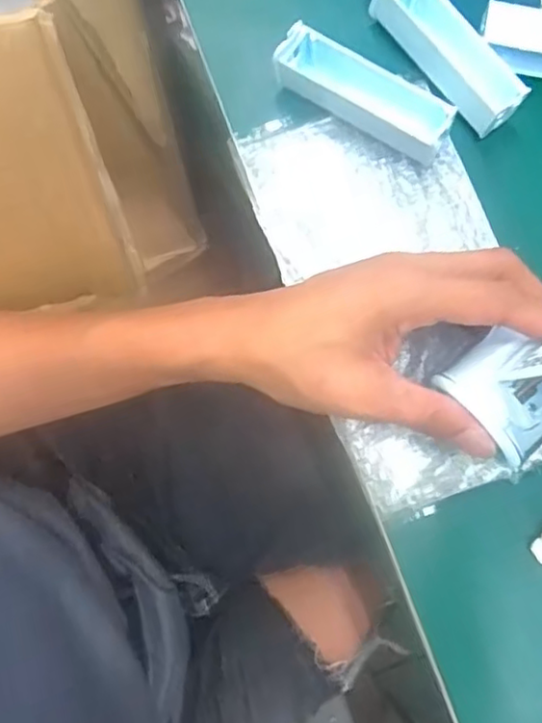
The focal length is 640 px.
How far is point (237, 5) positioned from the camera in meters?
0.412

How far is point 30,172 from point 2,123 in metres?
0.028

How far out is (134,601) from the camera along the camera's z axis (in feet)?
1.451

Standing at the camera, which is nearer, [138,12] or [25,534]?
[25,534]

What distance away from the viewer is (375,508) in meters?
0.346

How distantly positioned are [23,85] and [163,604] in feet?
1.105

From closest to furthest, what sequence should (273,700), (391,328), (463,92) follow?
(391,328)
(463,92)
(273,700)

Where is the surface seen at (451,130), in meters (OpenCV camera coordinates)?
(0.105, -0.134, 0.355)

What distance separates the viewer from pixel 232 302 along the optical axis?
32.0 centimetres

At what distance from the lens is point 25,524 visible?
0.362 metres

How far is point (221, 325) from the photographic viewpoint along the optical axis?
1.022 feet

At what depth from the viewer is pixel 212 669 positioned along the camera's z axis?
0.491 meters

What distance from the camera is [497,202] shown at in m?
0.380

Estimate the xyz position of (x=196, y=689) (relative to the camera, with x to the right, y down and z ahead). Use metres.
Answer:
(-0.051, 0.231, 0.484)

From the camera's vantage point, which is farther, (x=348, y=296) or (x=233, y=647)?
(x=233, y=647)

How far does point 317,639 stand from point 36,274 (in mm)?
334

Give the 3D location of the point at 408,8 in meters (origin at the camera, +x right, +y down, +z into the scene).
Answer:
(0.079, -0.202, 0.347)

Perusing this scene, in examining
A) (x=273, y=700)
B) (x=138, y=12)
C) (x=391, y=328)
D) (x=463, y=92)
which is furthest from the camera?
(x=273, y=700)

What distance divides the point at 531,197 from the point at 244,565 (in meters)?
0.337

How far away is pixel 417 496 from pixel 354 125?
204 mm

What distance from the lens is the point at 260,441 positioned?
1.629 ft

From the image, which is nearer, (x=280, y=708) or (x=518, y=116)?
(x=518, y=116)

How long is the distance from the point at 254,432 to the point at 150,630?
14.7 cm
